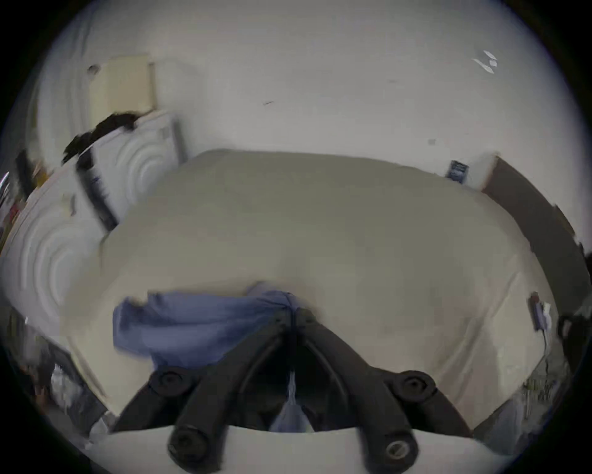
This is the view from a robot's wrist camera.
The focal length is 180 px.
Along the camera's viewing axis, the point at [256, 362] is six centimetres out.
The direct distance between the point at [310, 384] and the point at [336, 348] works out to three centimetres.
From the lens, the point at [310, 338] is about eight centimetres away.
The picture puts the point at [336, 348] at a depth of seven centimetres.
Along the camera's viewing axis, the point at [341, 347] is seven centimetres out.
